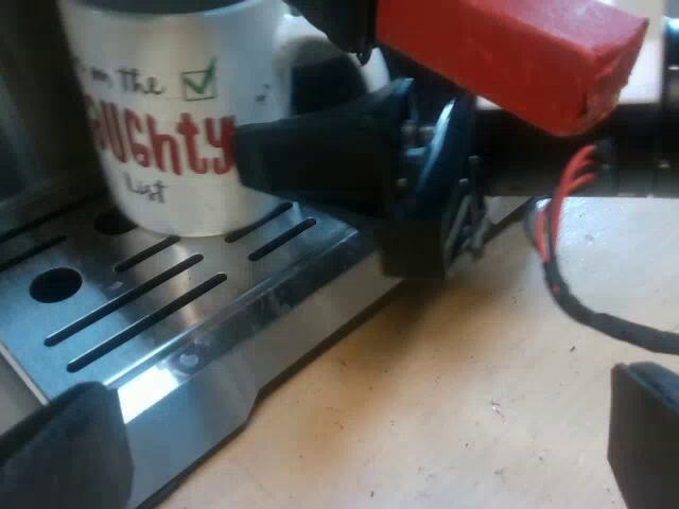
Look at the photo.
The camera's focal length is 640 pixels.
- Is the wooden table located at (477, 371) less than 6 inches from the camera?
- No.
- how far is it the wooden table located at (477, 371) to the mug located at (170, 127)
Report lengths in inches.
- 6.7 inches.
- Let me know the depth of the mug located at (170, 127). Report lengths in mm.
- 224 millimetres.
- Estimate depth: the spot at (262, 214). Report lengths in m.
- 0.278 metres.
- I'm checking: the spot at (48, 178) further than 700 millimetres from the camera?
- No.
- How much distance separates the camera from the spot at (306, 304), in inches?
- 10.1 inches.
